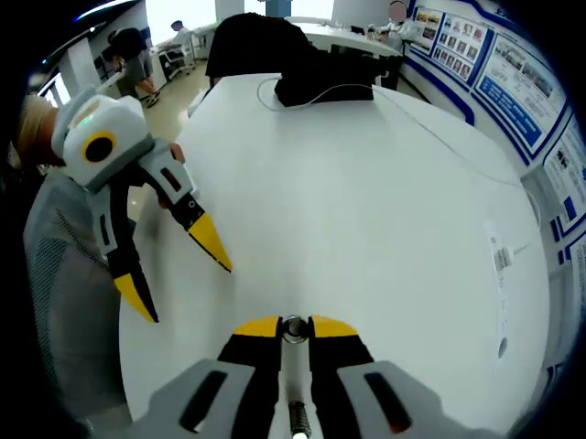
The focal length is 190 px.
Please report the distance between the lens and the surface at (325, 277). Measure in m. A rough figure will do. Just the number.
0.19

Please report the distance between the lens and the surface at (272, 276). Measure in m. A rough figure will do. Just the number.
0.19

Please report the distance between the lens and the surface at (158, 163). Measure in m. A rough figure will do. Just the number.
0.12

Please report the distance between the lens and the surface at (295, 195). Measure in m. A rough figure will do. Just the number.
0.23

